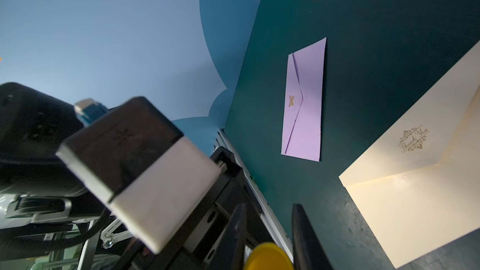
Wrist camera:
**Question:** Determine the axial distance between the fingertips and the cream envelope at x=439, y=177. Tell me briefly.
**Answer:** About 0.084 m along the axis.

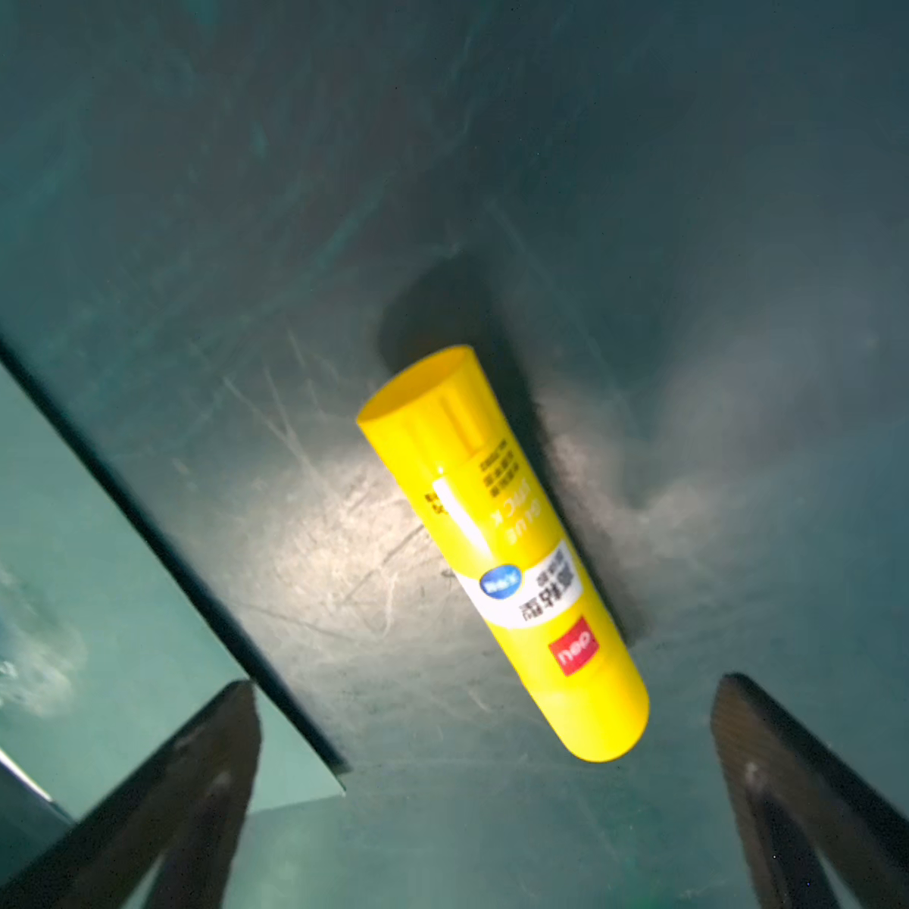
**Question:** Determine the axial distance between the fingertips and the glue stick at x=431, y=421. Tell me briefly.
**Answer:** About 0.020 m along the axis.

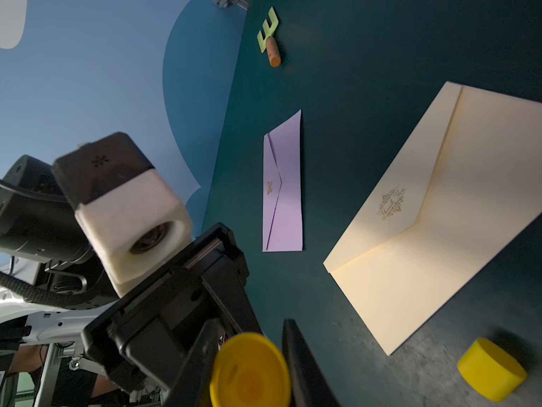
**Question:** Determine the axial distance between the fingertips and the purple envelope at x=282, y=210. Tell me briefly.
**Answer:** About 0.296 m along the axis.

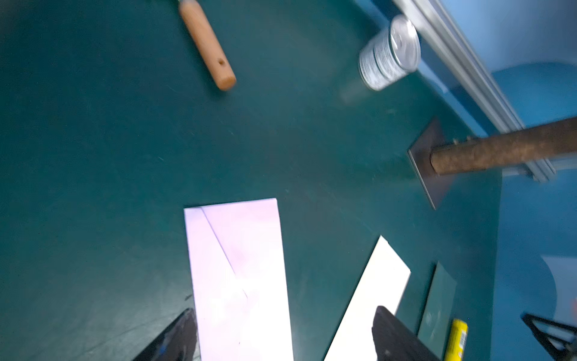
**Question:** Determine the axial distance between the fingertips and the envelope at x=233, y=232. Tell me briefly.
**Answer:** About 0.130 m along the axis.

